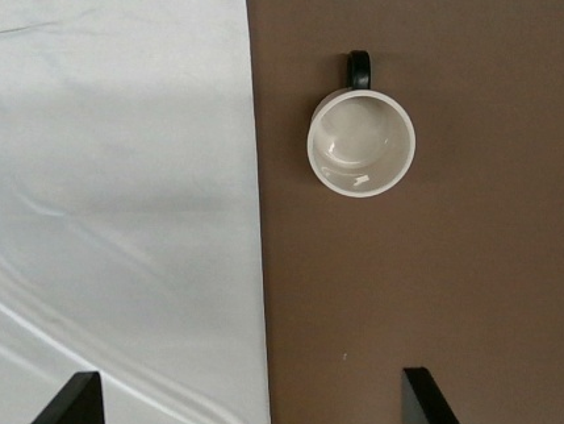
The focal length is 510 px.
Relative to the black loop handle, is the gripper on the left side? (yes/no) yes
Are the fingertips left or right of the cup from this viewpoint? left
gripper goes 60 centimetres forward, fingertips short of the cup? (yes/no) no
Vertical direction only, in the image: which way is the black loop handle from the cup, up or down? up
